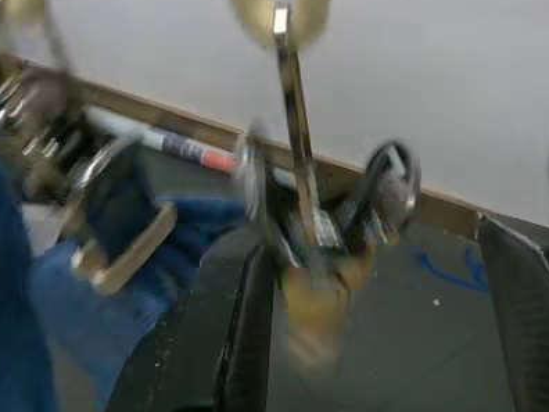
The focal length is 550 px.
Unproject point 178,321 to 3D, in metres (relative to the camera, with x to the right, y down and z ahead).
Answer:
(-0.012, 0.015, 0.074)

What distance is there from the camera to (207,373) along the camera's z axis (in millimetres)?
66

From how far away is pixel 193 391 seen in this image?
0.06m

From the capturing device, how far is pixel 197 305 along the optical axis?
0.248 ft

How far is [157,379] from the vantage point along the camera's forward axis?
0.218 feet

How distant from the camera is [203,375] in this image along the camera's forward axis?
2.58 inches

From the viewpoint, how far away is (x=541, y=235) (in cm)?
8.8

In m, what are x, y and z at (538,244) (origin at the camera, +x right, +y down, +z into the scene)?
(0.040, 0.006, 0.080)

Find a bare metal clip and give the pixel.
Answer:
(304,228)

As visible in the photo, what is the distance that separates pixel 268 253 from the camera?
0.308ft

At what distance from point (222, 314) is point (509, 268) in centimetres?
4.8

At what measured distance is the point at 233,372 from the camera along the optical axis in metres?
0.07
